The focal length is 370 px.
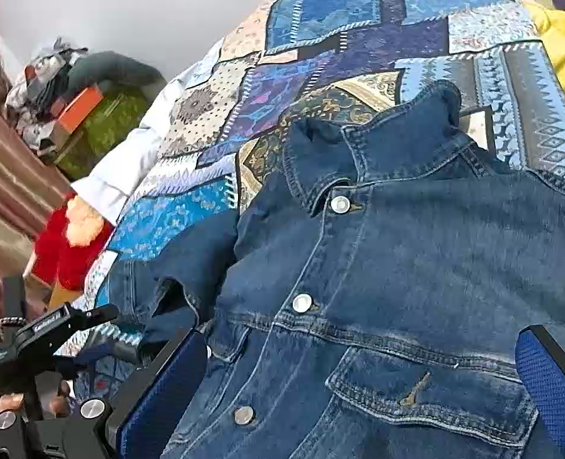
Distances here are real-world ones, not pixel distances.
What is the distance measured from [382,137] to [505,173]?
0.124 m

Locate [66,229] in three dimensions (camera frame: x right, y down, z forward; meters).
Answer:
(-0.496, 0.003, 0.728)

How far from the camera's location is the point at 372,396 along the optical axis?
20.0 centimetres

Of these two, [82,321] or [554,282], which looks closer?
[554,282]

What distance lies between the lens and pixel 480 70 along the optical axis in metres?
0.343

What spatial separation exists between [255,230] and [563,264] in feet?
1.001

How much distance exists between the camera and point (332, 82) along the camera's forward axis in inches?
17.95

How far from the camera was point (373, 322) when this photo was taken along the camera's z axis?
0.244m

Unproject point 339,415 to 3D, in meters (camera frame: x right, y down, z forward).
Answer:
(0.031, 0.116, 0.206)

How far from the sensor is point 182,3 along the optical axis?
1.408 metres

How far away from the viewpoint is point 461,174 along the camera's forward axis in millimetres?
266

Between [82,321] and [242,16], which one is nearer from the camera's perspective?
[82,321]

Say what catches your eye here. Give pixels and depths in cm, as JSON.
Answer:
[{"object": "red plush", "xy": [71, 249], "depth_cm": 70.3}, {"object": "blue denim jacket", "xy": [417, 296], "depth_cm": 23.5}, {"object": "blue patchwork quilt", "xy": [357, 46], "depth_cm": 51.1}]

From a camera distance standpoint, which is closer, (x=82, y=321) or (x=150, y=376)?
(x=150, y=376)

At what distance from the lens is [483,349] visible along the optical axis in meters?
0.182

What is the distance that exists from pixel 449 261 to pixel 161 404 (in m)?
0.213

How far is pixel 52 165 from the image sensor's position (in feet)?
5.461

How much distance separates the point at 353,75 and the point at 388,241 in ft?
0.857
